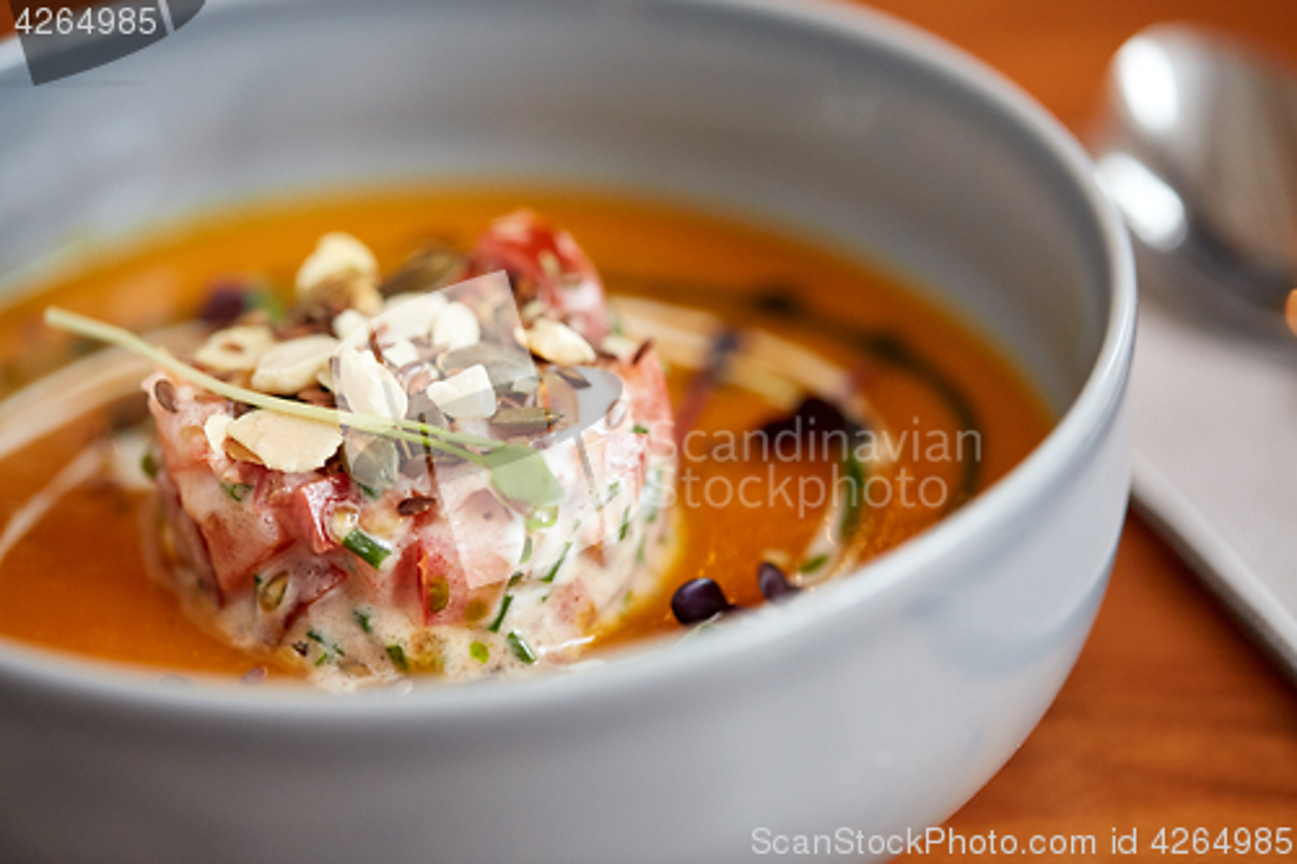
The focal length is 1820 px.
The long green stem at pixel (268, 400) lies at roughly 22.4 cm from the camera.
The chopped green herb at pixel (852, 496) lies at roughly 24.9 cm from the camera.
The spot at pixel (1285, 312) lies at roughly 29.4 cm from the camera.
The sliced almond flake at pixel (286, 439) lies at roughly 22.3 cm from the camera.
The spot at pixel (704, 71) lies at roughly 29.8 cm from the camera.
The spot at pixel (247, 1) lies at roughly 29.5 cm from the camera.
